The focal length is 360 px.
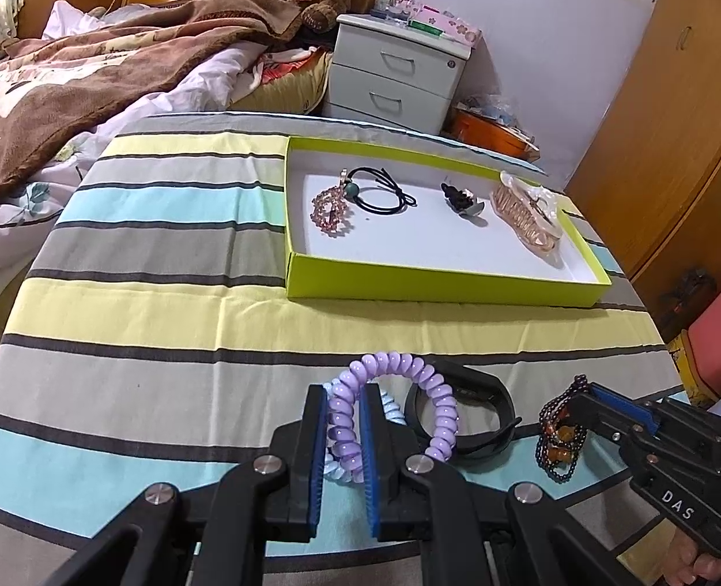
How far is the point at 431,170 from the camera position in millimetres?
321

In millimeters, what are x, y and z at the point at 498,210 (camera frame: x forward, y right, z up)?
(328, 138, 82)

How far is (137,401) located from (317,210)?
177mm

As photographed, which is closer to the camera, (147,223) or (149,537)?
(149,537)

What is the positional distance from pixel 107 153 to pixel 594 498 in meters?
0.492

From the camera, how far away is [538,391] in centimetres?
20.6

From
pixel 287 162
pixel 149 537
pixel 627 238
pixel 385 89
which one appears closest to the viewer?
pixel 149 537

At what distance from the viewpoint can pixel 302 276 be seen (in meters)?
0.193

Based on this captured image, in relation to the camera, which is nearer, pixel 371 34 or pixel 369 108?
pixel 371 34

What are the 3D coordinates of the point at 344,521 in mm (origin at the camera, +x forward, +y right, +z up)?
(133, -6, -100)

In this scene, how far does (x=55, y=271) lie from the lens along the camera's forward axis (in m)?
0.169

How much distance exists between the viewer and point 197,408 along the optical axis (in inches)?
5.89

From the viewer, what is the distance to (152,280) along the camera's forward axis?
0.617 feet

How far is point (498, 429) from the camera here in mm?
181

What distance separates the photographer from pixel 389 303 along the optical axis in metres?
0.222

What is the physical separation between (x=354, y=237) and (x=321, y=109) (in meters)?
0.980

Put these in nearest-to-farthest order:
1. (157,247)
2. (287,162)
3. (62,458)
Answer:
(62,458)
(157,247)
(287,162)

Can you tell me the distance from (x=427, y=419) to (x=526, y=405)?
0.237 ft

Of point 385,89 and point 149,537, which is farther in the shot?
point 385,89

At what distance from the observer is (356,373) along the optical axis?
0.427ft

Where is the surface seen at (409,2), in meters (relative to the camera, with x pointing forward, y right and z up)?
(0.965, 0.196, 1.065)

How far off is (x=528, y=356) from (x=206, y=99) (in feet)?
2.101

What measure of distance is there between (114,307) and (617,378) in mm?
370
